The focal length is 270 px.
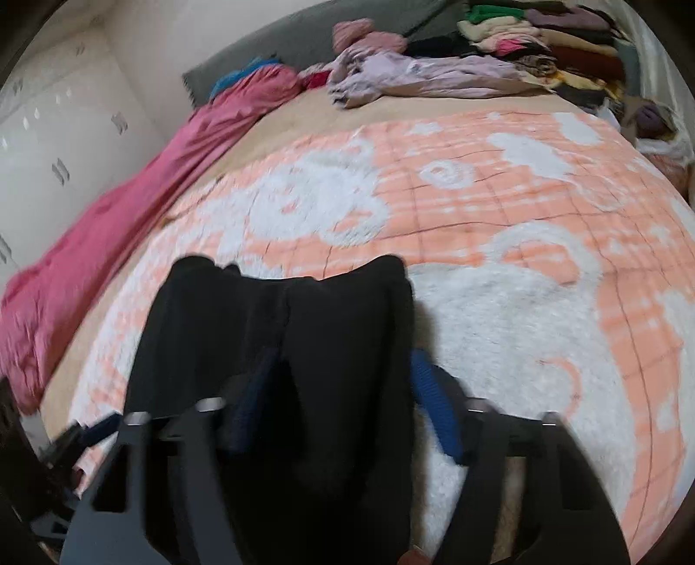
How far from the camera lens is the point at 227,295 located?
168 mm

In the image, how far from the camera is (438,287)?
0.175 m

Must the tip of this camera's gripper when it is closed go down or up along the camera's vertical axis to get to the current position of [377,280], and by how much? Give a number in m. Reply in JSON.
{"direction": "up", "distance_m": 0.039}

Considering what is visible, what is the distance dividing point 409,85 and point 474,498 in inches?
28.43

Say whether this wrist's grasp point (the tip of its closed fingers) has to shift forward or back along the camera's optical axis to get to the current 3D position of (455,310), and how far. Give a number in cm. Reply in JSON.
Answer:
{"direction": "forward", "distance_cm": 3.1}

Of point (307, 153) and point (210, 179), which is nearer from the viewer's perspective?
point (307, 153)

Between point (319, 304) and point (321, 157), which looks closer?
point (319, 304)

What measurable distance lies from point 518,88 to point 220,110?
3.488 ft

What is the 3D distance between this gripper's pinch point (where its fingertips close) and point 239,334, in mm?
67

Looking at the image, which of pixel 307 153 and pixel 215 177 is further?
pixel 215 177

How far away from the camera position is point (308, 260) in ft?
0.783

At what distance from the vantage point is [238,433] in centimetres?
6.5

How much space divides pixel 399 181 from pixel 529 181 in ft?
0.473

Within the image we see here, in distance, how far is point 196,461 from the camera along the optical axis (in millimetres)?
48

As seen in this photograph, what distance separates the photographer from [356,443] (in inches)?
3.93

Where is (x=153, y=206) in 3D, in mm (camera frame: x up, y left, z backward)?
(221, 534, -577)

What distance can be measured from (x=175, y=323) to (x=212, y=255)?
17.1cm

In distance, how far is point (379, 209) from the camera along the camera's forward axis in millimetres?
250

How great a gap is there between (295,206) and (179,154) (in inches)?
25.53

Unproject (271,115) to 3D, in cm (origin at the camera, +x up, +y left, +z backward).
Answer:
(75.4, 32.6, -97.1)

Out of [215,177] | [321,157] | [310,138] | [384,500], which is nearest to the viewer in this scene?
[384,500]

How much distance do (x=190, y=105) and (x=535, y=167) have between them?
105.89 inches

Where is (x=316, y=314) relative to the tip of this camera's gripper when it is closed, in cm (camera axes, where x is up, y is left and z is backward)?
(2.3, 1.5, 0.0)

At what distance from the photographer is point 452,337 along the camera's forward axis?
5.94 inches

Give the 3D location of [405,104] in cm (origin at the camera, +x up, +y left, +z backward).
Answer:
(41.3, -13.7, -49.2)

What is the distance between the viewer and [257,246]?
0.283 metres

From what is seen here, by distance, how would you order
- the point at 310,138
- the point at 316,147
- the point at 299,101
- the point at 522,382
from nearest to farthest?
1. the point at 522,382
2. the point at 316,147
3. the point at 310,138
4. the point at 299,101
